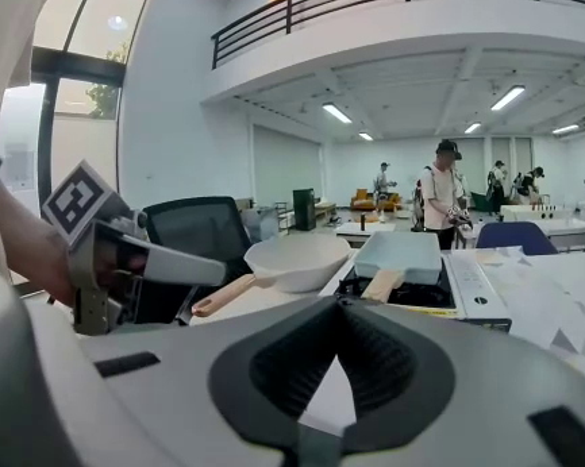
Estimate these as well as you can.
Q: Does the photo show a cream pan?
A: Yes.
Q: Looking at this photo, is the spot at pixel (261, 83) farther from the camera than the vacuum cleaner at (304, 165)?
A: I can't tell, because I don't see any vacuum cleaner.
